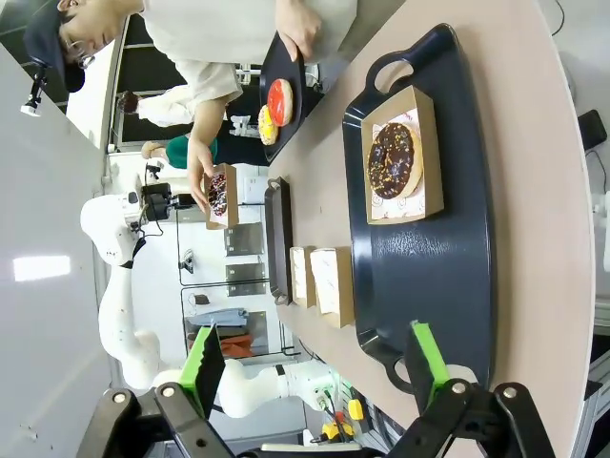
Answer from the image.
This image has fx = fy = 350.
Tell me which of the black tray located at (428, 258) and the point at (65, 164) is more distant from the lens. The point at (65, 164) is the farther one.
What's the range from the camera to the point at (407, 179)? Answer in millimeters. It's about 361 millimeters away.
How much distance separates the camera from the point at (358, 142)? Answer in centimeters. Its depth is about 52.0 centimeters.
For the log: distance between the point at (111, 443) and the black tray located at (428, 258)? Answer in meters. Approximately 0.367 meters.
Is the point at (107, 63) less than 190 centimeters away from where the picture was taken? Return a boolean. False
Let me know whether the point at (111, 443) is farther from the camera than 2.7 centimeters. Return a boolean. True
